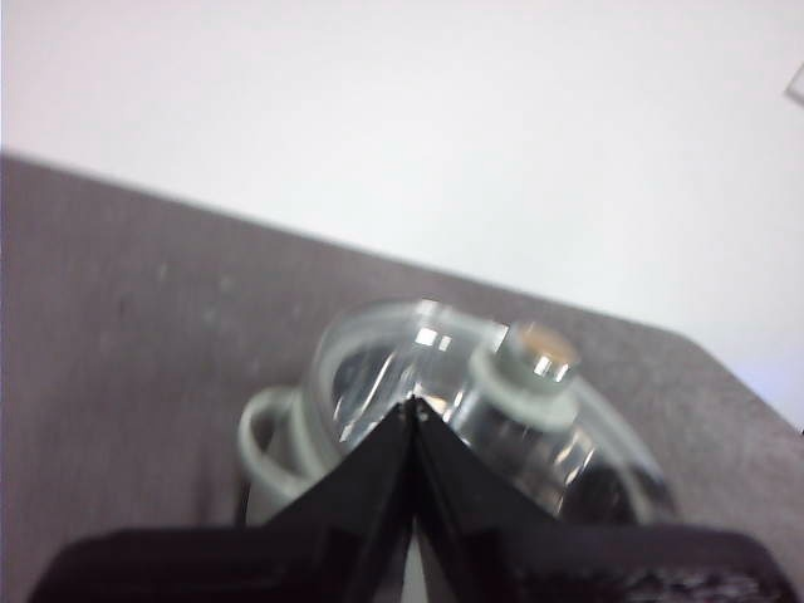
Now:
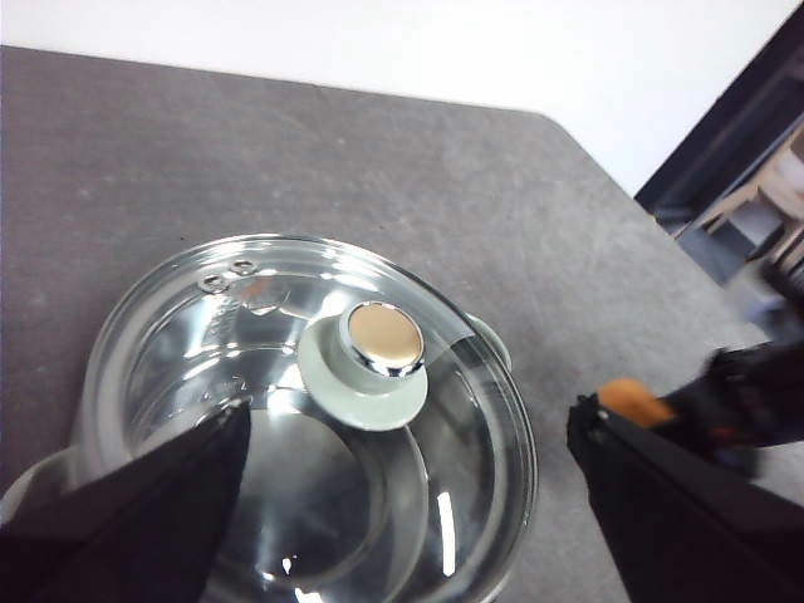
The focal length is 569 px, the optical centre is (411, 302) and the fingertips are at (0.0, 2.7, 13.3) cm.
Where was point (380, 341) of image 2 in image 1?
[544, 346]
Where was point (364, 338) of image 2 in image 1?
[531, 346]
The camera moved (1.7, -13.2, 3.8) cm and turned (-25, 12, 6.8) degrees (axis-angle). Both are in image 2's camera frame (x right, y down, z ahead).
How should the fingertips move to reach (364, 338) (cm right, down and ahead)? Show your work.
Same point in image 1: (531, 346)
Lens distortion: small
With the camera's turn undone = (531, 346) rotated by (25, -12, -6.8) degrees = (401, 82)
Shift in y = 82 - 338 = -256 px
Pixels from centre = 82 - 302 = -220 px
Depth = (focal length * move down - pixels from centre * move ahead) / shift = (569 * (-13.2) - (-220) * 3.8) / (-256) = (-7510.8 - (-836)) / (-256) = -6674.8 / (-256) = 26.1 cm
Right of the camera = (x - centre x) * depth / focal length = (364 - 411) * 26.1 / 569 = -2.2 cm
Down from the camera = (y - centre y) * depth / focal length = (338 - 302) * 26.1 / 569 = 1.7 cm
From the fingertips = (right, down, depth) - fingertips = (-2.2, 1.7, 26.1) - (0.0, 2.7, 13.3) = (-2.2, -1.0, 12.8) cm
Between the fingers? no
